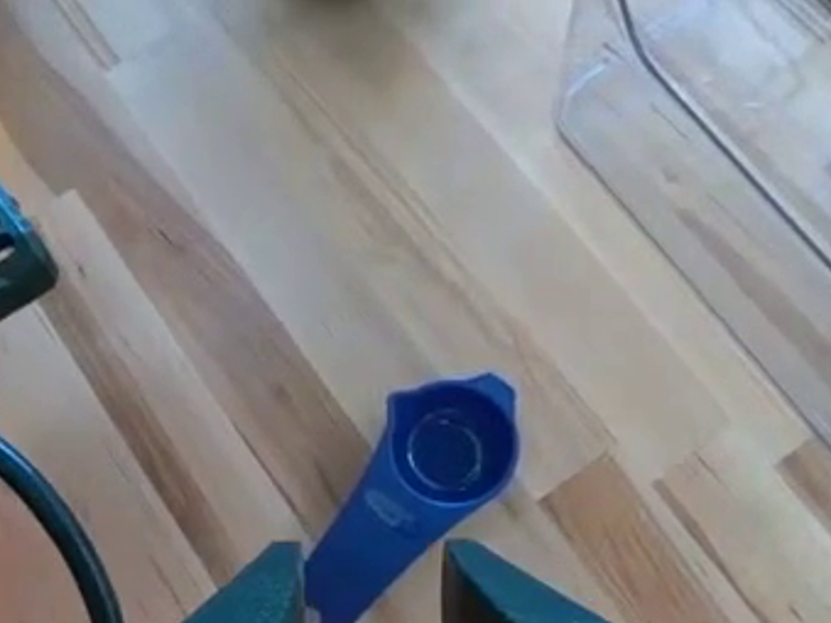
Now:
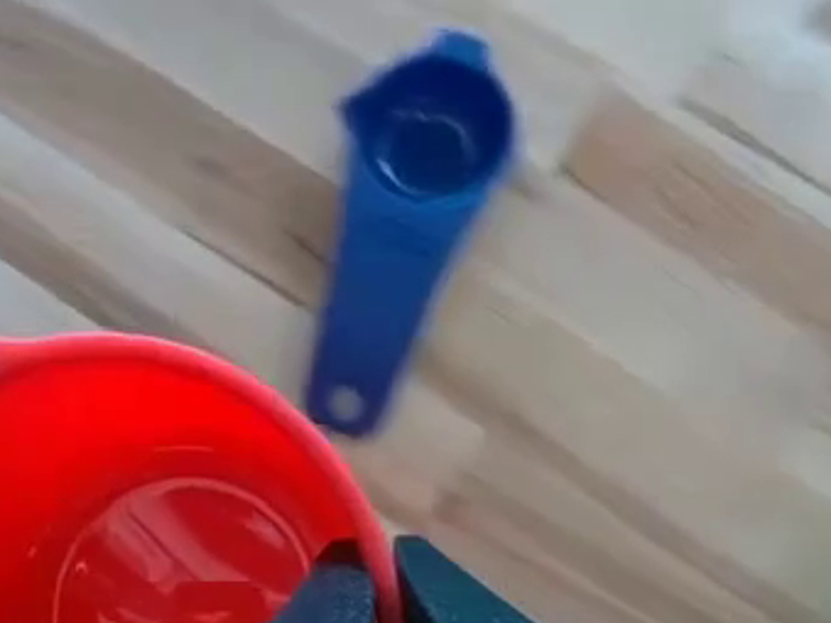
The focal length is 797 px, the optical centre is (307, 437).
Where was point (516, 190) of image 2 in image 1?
[502, 503]
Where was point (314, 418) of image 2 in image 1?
hidden
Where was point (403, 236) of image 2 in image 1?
[397, 514]
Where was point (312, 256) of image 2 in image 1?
[329, 495]
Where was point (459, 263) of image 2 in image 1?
[439, 544]
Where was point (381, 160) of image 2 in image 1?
[407, 449]
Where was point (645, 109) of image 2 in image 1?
[628, 481]
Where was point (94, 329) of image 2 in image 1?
[144, 482]
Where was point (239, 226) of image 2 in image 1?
[283, 448]
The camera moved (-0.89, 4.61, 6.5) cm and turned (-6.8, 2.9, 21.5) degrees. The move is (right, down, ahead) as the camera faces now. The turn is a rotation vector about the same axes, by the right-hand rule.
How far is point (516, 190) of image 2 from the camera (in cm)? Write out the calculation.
Same point in image 1: (502, 503)
Lens distortion: small
Without the rotation = (502, 503) rotated by (6.8, -2.9, -21.5) degrees = (454, 342)
Disparity in y = 342 - 190 = 152 px
Pixels from centre = 342 - 437 = -95 px
Depth = (focal length * move down - pixels from centre * move ahead) / disparity = (797 * 4.61 - (-95) * 6.5) / 152 = (3674.17 - (-617.5)) / 152 = 4291.67 / 152 = 28.2 cm
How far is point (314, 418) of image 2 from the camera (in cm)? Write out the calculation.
Same point in image 1: hidden, so can't triangulate
Estimated depth: about 27.1 cm
